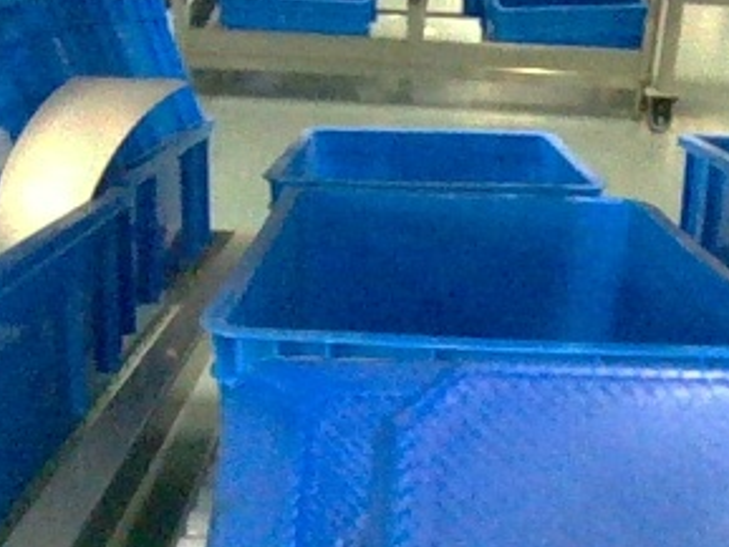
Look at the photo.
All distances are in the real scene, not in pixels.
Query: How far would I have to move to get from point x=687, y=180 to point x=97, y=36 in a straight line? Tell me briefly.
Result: Around 73 centimeters.
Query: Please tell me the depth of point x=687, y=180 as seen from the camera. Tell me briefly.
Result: Its depth is about 130 centimeters.
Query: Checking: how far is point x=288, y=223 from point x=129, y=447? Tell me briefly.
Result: Straight line: 22 centimeters.
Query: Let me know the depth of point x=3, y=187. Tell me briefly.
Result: Roughly 88 centimeters.
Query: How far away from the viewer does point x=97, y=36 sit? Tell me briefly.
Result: Maybe 98 centimeters.
